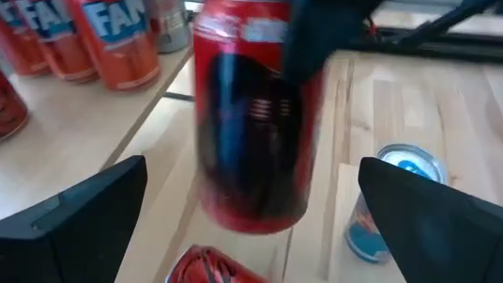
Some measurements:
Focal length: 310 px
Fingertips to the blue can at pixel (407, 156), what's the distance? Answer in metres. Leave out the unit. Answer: 0.199
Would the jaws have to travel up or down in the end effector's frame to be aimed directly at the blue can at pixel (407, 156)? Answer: down
